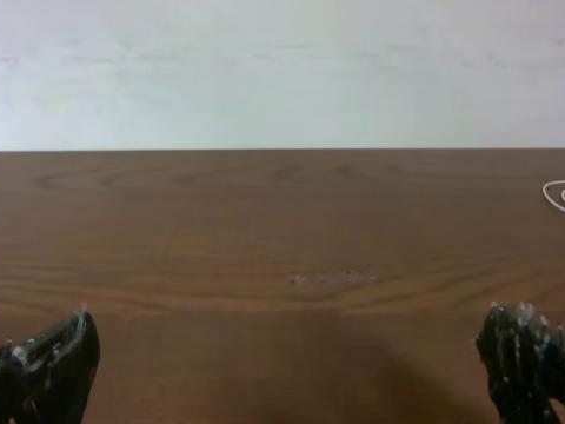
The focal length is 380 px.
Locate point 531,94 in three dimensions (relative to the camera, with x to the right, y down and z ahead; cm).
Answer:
(37.9, -17.8, 57.6)

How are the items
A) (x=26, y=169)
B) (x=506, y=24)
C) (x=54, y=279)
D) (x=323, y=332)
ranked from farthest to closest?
1. (x=26, y=169)
2. (x=506, y=24)
3. (x=54, y=279)
4. (x=323, y=332)

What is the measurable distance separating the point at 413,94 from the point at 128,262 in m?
0.46

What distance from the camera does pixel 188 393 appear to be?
0.26 meters

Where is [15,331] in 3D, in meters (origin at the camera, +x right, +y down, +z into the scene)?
(-0.216, 0.097, 0.307)

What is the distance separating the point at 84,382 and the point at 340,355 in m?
0.23

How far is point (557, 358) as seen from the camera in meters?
0.07

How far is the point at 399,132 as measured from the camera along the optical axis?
1.985ft

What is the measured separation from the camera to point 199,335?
0.999 ft

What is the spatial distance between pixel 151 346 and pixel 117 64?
42.8 centimetres

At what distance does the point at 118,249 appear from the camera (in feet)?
1.31

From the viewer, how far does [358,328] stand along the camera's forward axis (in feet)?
1.02

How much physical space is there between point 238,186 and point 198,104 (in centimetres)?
16.1

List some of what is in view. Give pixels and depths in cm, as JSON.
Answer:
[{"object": "faint pale scuff", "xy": [328, 279], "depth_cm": 35.8}]

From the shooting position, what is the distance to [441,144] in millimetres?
615

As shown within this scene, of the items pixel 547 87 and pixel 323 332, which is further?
pixel 547 87

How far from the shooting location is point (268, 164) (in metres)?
0.57

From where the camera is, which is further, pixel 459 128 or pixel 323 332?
pixel 459 128
